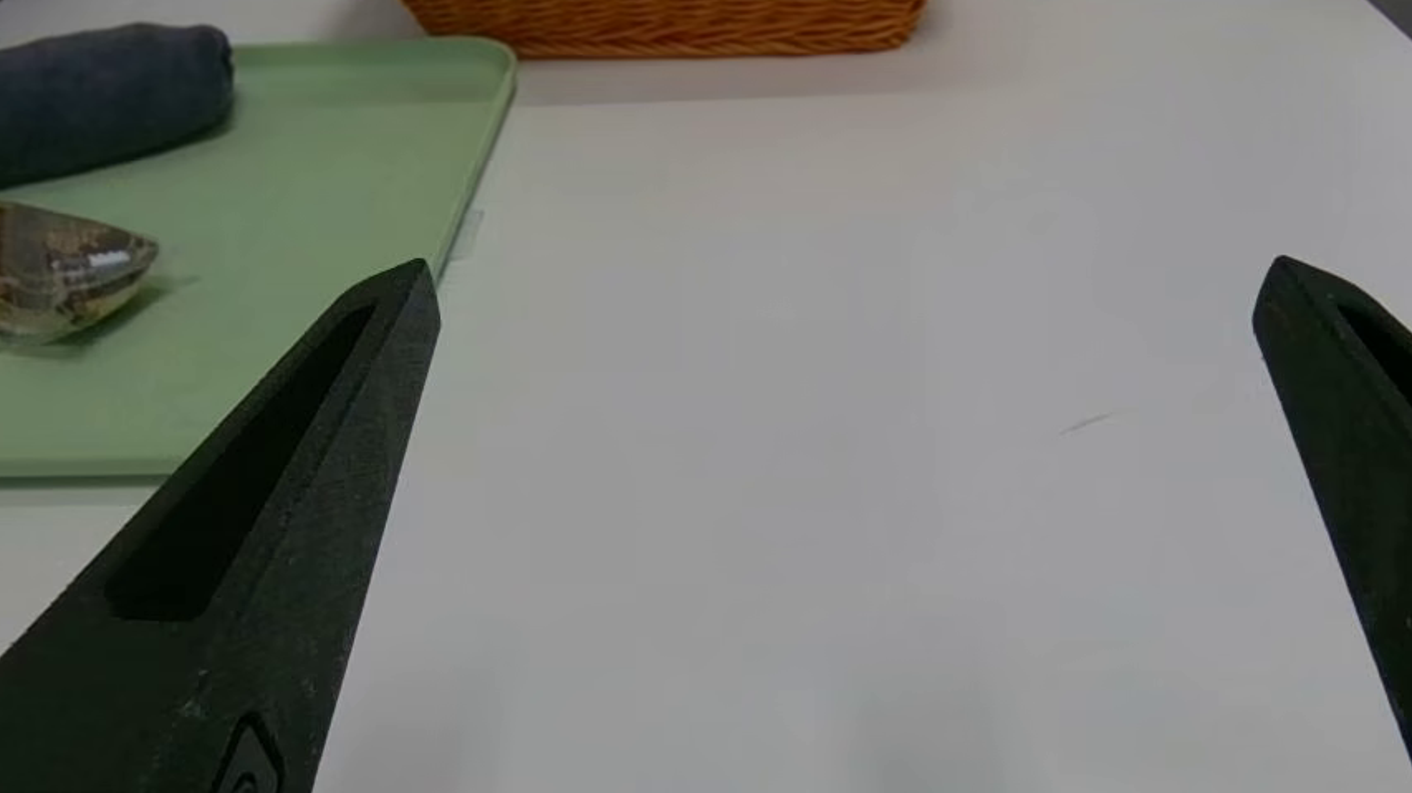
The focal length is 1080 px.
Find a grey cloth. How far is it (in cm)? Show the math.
Location: (53, 106)
Edge pixels: (41, 40), (63, 174)
Apparent size = √((63 - 41)² + (174 - 40)²) = 136 px
Physical size ≈ 5.1 cm
Depth = focal length · physical size / apparent size = 1080 · 5.1 / 136 = 40.5 cm
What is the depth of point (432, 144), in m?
0.43
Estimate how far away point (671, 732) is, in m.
0.23
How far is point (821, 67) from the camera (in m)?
0.47
